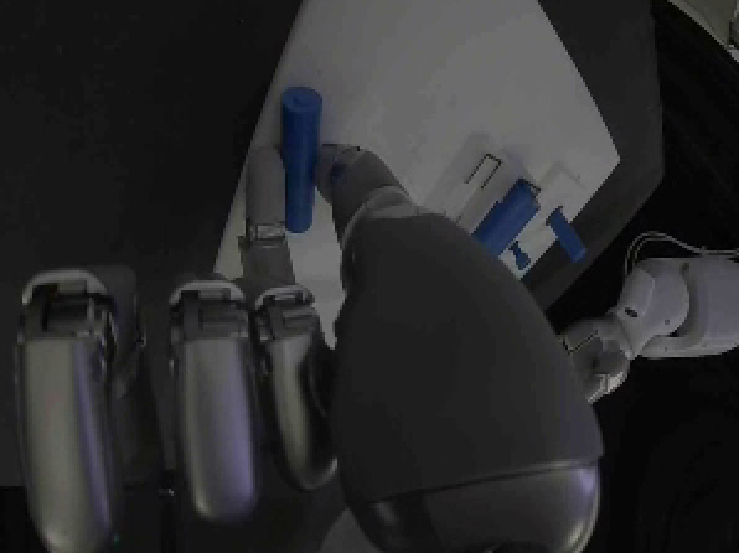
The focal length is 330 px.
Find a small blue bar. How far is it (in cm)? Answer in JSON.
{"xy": [301, 105], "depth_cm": 11.4}
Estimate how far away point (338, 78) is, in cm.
12.5
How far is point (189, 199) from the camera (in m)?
0.133
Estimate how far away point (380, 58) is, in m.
0.127
